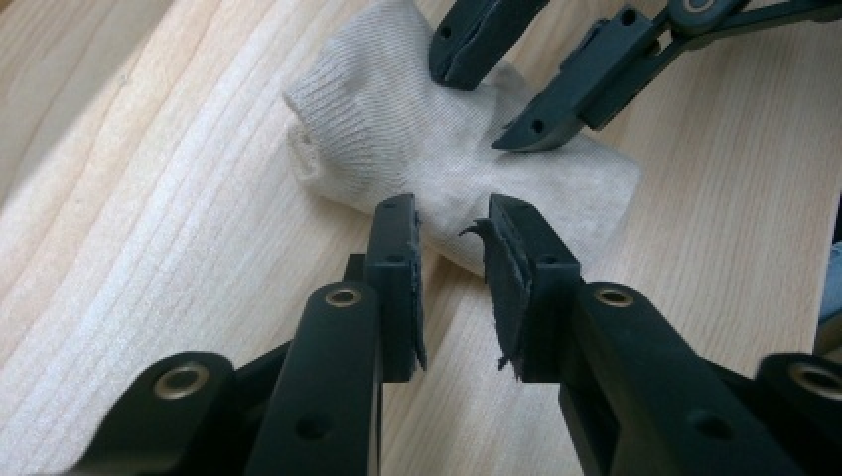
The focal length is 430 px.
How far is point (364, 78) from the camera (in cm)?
9.8
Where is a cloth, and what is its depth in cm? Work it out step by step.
Position in the image: (394, 133)
Opposite edges: (313, 66), (600, 251)
Apparent size = √((600 - 313)² + (251 - 66)²) = 341 px
Real size ≈ 7.7 cm
Depth = focal length · real size / apparent size = 430 · 7.7 / 341 = 9.7 cm
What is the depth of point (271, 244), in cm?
12.6
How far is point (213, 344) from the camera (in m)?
0.12
